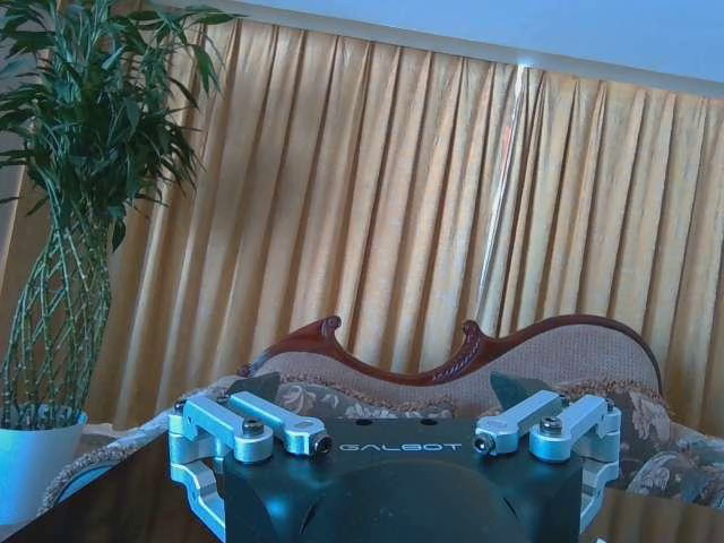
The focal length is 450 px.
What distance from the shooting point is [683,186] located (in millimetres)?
2381

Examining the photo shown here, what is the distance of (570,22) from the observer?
6.069 ft

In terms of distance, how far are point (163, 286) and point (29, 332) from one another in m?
0.765

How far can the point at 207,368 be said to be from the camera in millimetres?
2369

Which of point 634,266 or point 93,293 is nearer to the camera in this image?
point 93,293

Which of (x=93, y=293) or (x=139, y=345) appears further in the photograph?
(x=139, y=345)

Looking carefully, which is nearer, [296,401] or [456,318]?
[296,401]

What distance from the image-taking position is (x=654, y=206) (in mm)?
2378

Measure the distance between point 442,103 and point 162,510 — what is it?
2371mm

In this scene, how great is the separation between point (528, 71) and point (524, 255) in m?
0.994

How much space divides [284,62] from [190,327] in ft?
4.920

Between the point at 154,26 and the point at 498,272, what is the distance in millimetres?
1971

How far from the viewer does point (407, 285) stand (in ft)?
7.723

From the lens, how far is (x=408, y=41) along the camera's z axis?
2341mm

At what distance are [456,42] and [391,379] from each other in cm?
172.5

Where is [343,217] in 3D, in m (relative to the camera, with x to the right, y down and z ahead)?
(-0.105, -0.317, 2.366)

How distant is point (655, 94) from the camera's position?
2.401 m

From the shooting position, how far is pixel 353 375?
68.74 inches

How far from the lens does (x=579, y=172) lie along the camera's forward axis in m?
2.395

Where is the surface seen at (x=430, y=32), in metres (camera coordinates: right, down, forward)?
(0.324, -1.182, 2.131)

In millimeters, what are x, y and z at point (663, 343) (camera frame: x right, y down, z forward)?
(1603, 351, 2357)
